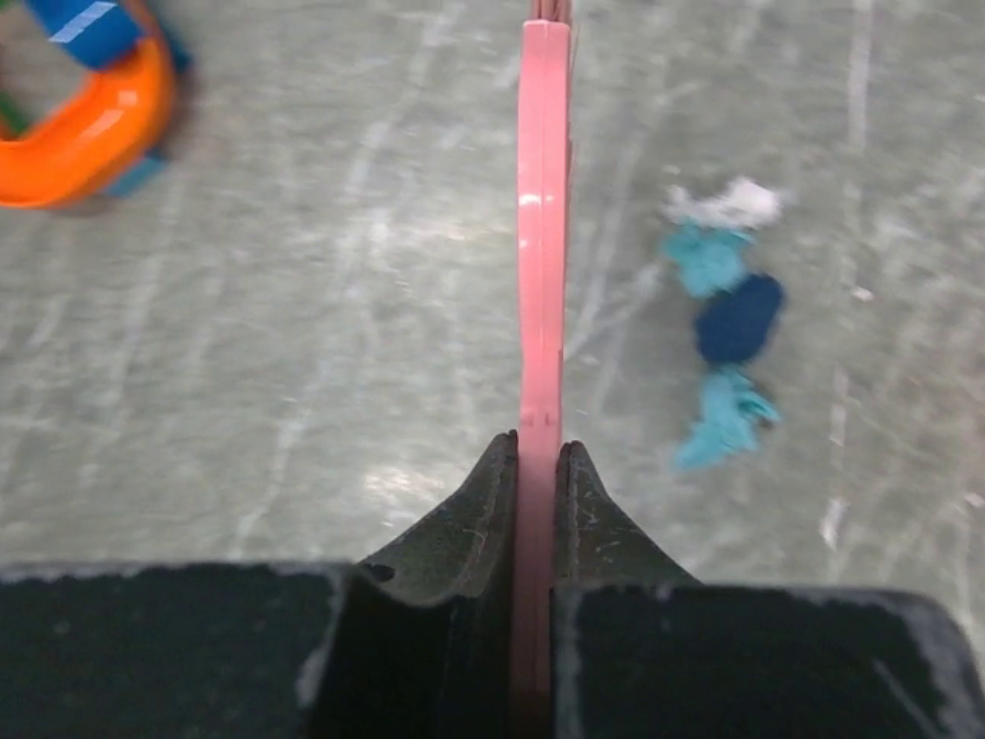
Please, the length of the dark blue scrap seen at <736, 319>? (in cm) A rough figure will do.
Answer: 6
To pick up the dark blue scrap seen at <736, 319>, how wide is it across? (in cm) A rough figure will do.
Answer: 4
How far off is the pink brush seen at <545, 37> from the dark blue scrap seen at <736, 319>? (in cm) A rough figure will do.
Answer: 25
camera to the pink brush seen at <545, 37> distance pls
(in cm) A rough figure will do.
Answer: 14
